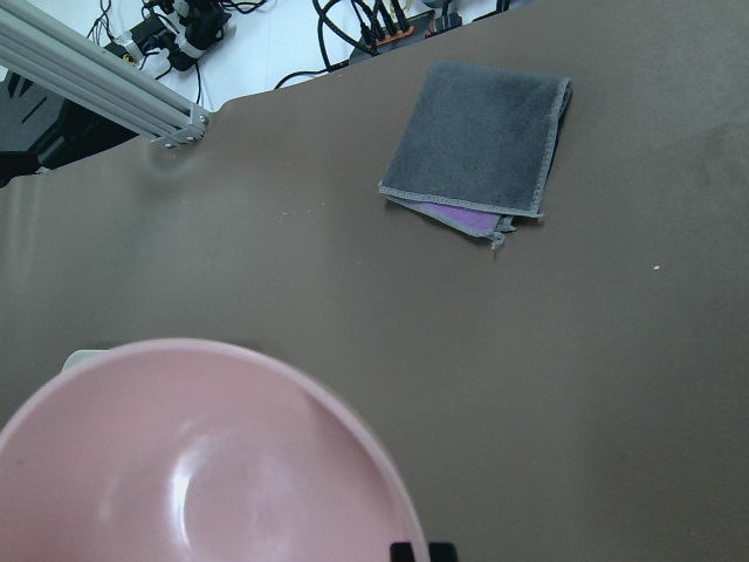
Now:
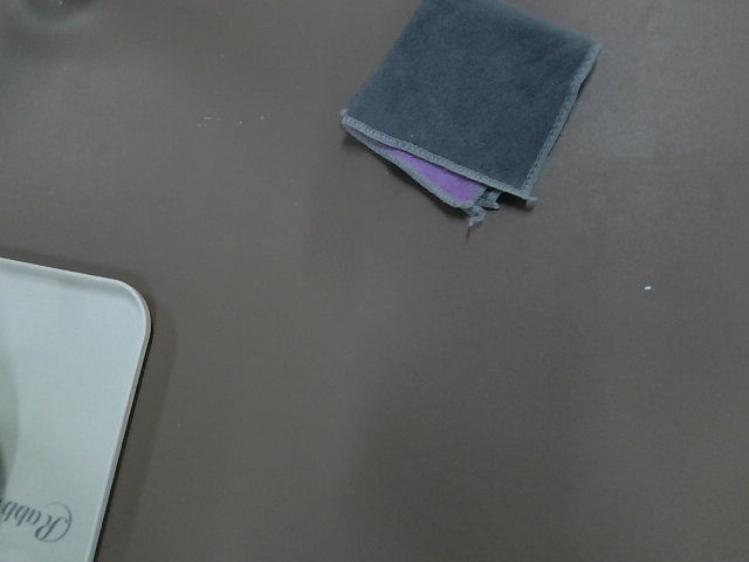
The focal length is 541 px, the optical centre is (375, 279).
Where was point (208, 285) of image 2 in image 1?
[304, 341]
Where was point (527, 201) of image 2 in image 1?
[537, 218]
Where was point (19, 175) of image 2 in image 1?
[163, 287]
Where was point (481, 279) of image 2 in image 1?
[512, 291]
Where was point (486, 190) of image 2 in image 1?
[500, 217]
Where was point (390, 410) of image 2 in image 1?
[457, 415]
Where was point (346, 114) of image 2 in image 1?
[381, 185]
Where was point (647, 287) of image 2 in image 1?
[656, 267]
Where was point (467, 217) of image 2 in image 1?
[491, 242]
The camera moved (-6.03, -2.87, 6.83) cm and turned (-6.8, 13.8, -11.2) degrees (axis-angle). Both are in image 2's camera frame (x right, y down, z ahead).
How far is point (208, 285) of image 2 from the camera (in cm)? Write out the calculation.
Same point in image 1: (304, 341)
Lens distortion: small
Corrected for the turn = (304, 341) rotated by (6.8, -13.8, 11.2) degrees = (161, 249)
Disparity in x = 161 − 208 = -47 px
Pixels from centre = 161 − 375 = -214 px
Depth = (focal length × move right − pixels from centre × move ahead) ÷ disparity = (541 × (-6.03) − (-214) × 6.83) ÷ (-47) = (-3262.23 − (-1461.62)) ÷ (-47) = -1800.61 ÷ (-47) = 38.3 cm
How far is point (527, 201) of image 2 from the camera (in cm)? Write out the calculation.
Same point in image 1: (537, 218)
Lens distortion: small
Corrected for the turn = (537, 218) rotated by (6.8, -13.8, 11.2) degrees = (419, 176)
Disparity in x = 419 − 527 = -108 px
Pixels from centre = 419 − 375 = 44 px
Depth = (focal length × move right − pixels from centre × move ahead) ÷ disparity = (541 × (-6.03) − 44 × 6.83) ÷ (-108) = (-3262.23 − 300.52) ÷ (-108) = -3562.75 ÷ (-108) = 33.0 cm
